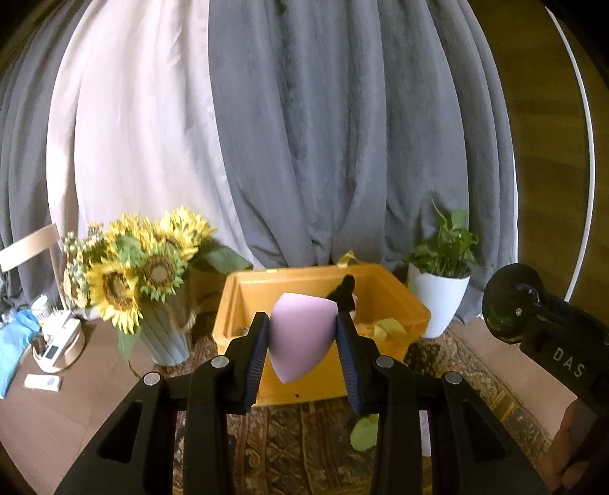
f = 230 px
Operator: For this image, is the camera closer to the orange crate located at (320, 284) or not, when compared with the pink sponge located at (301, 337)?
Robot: Nope.
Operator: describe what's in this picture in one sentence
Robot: a black gripper holds a pink object in front of a yellow-orange bin on a patterned cloth, with sunflowers, a potted plant and curtains around it.
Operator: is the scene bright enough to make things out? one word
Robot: yes
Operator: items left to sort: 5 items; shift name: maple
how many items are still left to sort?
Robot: 5 items
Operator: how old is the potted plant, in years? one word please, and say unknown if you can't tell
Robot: unknown
